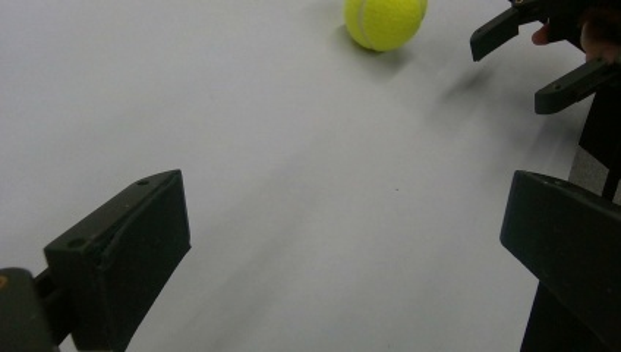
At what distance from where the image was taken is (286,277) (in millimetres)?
174

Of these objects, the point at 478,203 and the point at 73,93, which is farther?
the point at 478,203

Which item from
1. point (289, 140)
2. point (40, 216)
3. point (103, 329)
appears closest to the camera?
point (103, 329)

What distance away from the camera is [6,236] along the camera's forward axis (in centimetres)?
14.9

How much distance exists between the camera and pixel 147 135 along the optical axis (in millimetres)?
191

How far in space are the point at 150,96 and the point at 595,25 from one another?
320mm

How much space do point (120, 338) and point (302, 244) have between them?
0.126m

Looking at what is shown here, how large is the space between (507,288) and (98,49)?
1.030 feet

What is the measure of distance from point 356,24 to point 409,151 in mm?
110

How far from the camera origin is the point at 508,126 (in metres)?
0.288

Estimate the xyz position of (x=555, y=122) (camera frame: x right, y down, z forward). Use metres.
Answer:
(0.241, -0.053, 0.310)

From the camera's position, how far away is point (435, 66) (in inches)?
11.78

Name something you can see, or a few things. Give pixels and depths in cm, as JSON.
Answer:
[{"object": "ball", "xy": [384, 22], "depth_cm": 24.0}]

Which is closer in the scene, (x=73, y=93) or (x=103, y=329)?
(x=103, y=329)

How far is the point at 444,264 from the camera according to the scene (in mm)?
204

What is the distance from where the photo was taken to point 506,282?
0.210m

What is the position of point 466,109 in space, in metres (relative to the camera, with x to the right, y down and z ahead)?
(0.139, -0.060, 0.283)

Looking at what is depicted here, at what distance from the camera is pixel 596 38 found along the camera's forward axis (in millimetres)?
228
